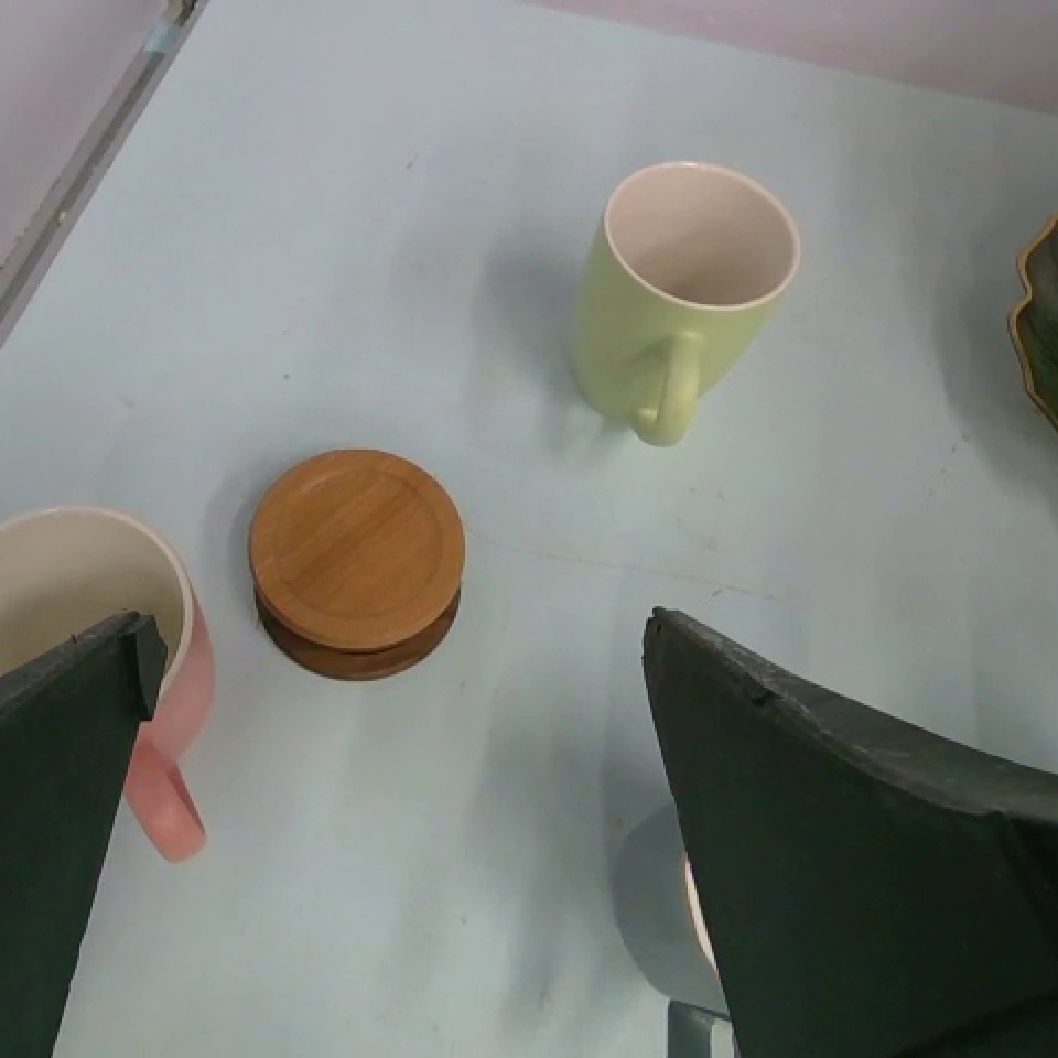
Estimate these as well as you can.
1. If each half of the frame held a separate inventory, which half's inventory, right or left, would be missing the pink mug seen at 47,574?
right
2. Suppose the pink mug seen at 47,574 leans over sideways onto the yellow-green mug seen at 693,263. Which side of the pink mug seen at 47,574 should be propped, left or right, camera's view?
right
